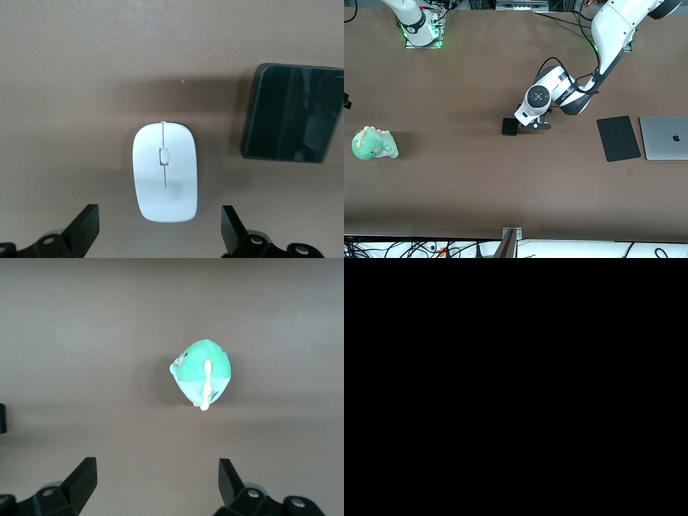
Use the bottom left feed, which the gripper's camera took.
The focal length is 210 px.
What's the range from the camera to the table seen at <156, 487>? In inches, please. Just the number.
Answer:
23.4
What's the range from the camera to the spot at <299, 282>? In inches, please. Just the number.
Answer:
20.0
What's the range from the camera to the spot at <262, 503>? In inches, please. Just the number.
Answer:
3.9
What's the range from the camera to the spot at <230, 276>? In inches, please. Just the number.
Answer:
20.1
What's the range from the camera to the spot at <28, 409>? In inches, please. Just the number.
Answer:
22.4
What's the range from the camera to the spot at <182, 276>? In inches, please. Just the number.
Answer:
20.2
